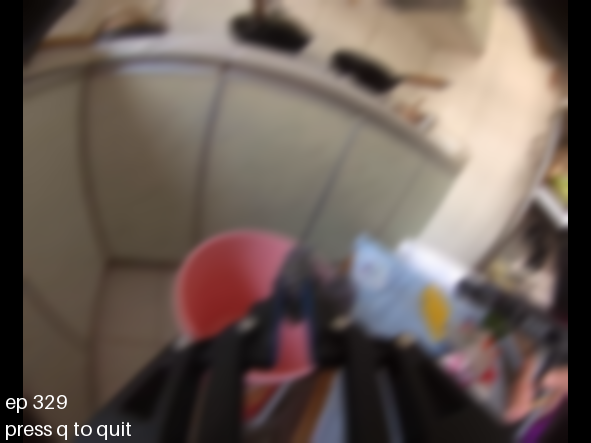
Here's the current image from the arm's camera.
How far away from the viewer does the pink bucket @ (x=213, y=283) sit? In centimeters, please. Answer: Approximately 31.6 cm.
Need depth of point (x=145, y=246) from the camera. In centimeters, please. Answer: Somewhere near 59.9 cm.
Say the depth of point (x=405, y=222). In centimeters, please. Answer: About 98.0 cm from the camera.
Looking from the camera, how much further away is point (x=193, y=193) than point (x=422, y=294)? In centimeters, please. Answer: Depth difference is 18.6 cm.
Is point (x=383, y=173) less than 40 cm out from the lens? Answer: no
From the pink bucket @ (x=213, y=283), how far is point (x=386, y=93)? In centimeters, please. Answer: Straight line: 137.7 cm.
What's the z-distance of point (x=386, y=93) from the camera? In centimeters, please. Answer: It's 102.1 cm away.
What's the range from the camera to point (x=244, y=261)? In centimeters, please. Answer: Looks like 34.4 cm.
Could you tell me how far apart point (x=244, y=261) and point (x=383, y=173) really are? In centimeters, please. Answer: Roughly 61.4 cm in a straight line.
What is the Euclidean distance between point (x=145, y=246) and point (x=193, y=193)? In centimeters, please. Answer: About 28.7 cm, straight-line.
